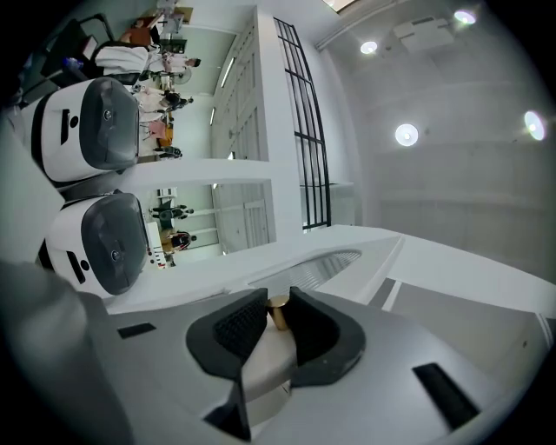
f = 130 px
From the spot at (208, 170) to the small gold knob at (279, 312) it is 138 cm.
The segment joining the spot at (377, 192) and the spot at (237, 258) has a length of 420 cm.
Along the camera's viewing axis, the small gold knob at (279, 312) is 10 cm out.
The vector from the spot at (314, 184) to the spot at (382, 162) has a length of 260 cm.
